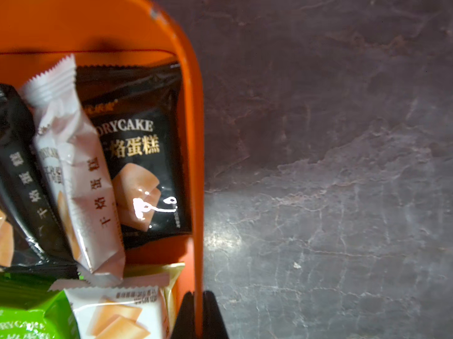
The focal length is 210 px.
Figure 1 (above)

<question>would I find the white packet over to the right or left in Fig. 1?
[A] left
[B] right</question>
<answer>A</answer>
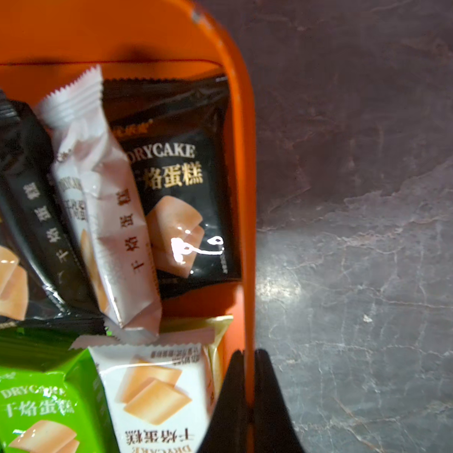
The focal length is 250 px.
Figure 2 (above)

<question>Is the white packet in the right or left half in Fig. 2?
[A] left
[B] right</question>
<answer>A</answer>
